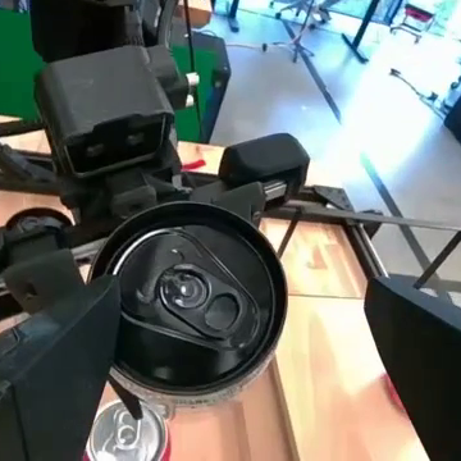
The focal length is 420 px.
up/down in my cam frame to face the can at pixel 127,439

Down, in the image.

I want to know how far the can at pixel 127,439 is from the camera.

Estimated at 11 inches.

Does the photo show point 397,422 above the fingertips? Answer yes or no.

No.

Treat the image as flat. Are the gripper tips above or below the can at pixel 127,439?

The gripper tips appear above the can at pixel 127,439 in the image.

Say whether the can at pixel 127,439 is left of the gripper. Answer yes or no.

Yes.

